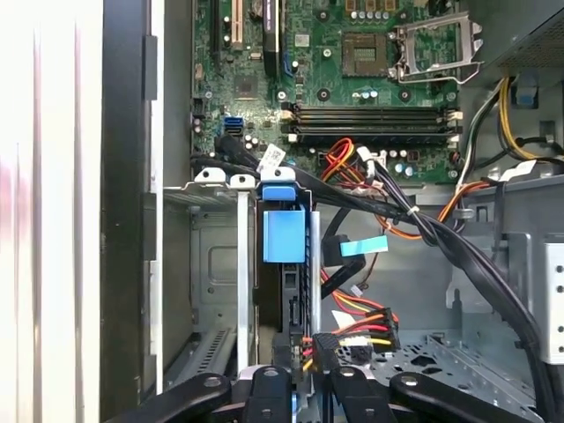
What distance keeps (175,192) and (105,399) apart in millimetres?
104

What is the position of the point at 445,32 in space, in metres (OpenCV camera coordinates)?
(0.153, -0.170, 0.320)

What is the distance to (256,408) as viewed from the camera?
0.089 m

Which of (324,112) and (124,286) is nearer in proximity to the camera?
(124,286)

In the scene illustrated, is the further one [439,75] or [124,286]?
[439,75]

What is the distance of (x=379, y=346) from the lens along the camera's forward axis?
7.66 inches

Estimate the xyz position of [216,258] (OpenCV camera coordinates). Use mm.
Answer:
(-60, 41, 329)

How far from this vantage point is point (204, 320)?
32.6cm

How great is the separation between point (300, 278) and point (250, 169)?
105 mm

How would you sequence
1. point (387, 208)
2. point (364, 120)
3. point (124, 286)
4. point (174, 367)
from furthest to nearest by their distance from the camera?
point (364, 120) > point (387, 208) > point (174, 367) > point (124, 286)

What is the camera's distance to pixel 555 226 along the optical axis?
0.688 feet

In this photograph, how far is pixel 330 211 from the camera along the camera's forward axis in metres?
0.335

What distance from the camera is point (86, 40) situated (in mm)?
339

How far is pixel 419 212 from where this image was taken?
0.267 metres

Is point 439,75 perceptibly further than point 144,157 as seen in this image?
Yes

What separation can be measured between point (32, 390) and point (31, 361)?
0.027 meters

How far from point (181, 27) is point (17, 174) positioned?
21.3 cm

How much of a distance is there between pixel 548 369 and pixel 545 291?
0.162 feet

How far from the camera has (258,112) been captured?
319 millimetres

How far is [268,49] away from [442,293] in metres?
0.269

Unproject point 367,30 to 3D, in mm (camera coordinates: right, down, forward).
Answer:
(81, -172, 323)

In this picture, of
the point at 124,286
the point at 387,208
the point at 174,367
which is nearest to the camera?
the point at 124,286

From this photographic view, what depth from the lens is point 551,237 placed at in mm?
213
